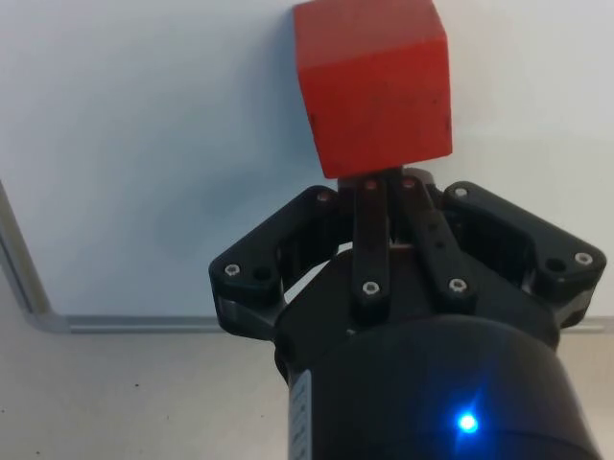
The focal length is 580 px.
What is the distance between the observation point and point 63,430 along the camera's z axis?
48.8 cm

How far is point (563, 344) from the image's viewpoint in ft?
1.365

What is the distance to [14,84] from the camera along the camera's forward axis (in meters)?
0.253

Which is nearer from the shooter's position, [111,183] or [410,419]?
[410,419]

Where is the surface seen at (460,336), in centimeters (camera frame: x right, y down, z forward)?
(3.1, 1.9, 11.8)

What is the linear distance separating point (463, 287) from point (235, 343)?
291mm

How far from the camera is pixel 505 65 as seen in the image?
0.253 m

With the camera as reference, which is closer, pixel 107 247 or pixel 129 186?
pixel 129 186

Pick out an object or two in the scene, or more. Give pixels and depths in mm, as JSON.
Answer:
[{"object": "red cube", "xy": [373, 85], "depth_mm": 183}]

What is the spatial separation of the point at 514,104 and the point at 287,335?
18.4 centimetres

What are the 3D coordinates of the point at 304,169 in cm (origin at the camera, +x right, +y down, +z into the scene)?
(-0.2, -3.6, 29.0)

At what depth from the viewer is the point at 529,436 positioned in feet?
0.326

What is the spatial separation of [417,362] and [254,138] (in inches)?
7.26

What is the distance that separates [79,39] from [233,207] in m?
0.107

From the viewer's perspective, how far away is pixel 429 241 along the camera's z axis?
0.155m

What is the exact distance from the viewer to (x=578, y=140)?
0.282 metres

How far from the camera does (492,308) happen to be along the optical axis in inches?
5.41

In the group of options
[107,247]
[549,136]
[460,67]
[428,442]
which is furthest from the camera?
[107,247]
